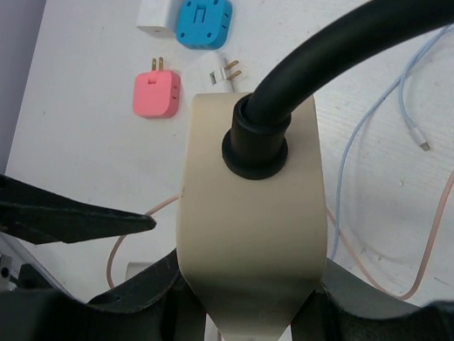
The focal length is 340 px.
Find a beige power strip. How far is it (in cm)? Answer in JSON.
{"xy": [251, 236], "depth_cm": 7.7}
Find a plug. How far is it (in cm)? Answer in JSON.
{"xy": [204, 17], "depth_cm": 38.0}
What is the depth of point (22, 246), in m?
0.595
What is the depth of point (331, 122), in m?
0.320
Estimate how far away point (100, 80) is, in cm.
49.6
